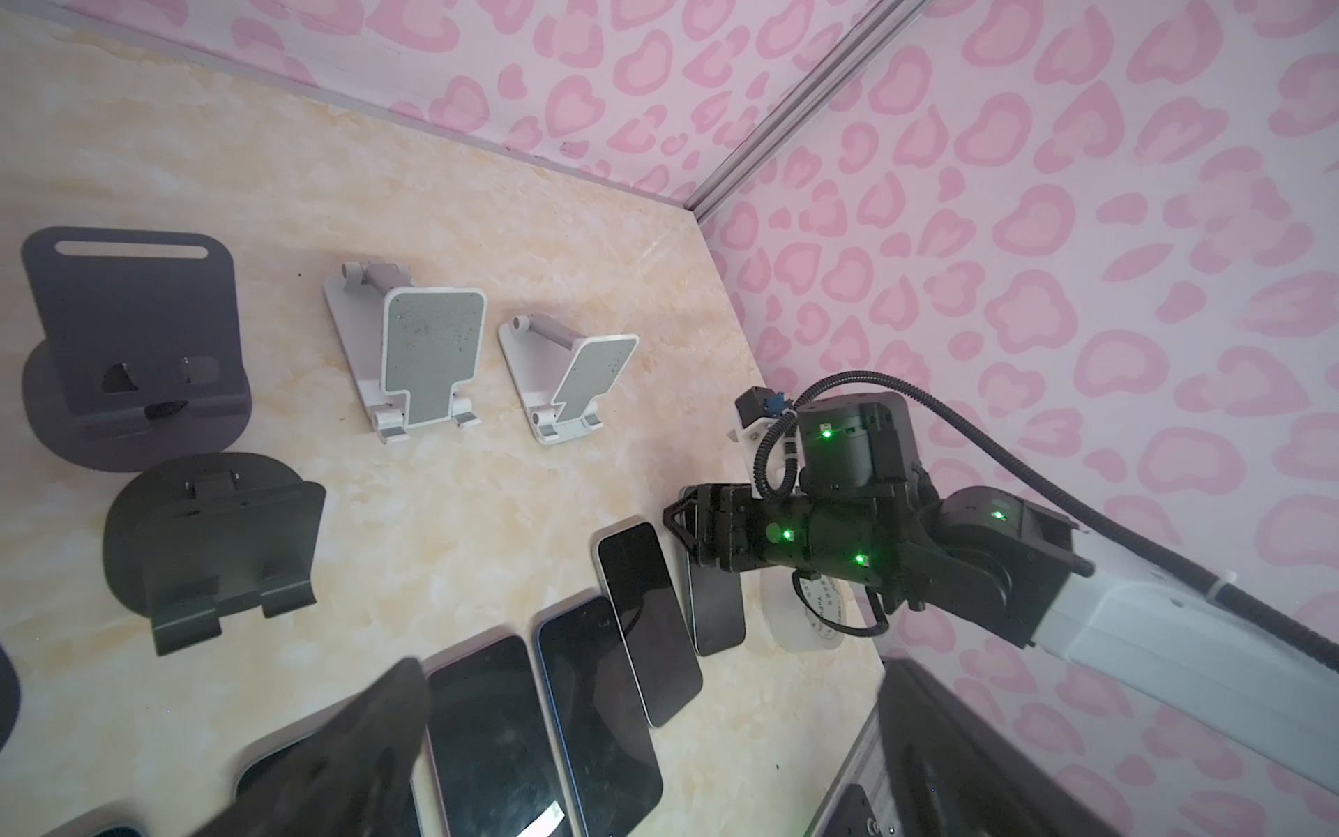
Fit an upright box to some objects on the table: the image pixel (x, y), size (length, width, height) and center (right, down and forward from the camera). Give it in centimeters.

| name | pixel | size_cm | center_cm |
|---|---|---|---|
| dark gray phone stand | [190, 543] | [9.2, 7.3, 9.5] | [-21.1, 4.5, 20.9] |
| white phone stand | [409, 348] | [12.4, 6.0, 9.1] | [-17.3, -5.5, 31.1] |
| white phone stand | [559, 374] | [10.8, 6.2, 9.5] | [-8.4, -4.7, 39.6] |

